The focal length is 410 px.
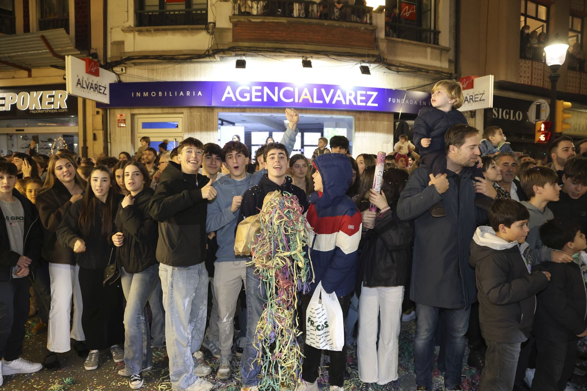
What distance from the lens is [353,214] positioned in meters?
3.42

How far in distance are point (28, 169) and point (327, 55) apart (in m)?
8.04

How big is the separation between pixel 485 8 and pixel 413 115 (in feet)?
15.6

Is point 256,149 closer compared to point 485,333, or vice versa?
point 485,333

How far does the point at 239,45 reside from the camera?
10.7m

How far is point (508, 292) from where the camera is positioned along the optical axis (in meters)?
3.09

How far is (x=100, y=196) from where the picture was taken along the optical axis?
419 cm

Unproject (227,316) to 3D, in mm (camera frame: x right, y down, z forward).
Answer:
(-673, 1229, 4133)

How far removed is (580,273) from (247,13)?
33.2 feet

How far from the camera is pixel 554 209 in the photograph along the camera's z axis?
444 cm

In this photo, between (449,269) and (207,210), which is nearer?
(449,269)

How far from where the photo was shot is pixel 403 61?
12.2 m

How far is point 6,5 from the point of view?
1260cm

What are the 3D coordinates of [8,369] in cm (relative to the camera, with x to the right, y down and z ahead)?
(-284, 173, 404)

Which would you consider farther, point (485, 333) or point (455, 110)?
point (455, 110)

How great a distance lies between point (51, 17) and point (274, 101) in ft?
24.4

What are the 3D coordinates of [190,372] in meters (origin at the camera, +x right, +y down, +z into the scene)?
(-0.95, 1.63, 3.74)

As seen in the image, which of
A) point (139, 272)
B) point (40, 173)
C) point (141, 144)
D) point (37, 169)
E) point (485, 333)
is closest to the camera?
point (485, 333)

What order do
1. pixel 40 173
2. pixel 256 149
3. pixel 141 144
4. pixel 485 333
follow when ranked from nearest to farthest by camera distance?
1. pixel 485 333
2. pixel 40 173
3. pixel 141 144
4. pixel 256 149

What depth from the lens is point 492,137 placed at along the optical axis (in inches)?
243

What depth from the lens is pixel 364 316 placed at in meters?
3.74

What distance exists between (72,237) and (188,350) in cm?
161

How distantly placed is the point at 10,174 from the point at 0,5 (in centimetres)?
1188
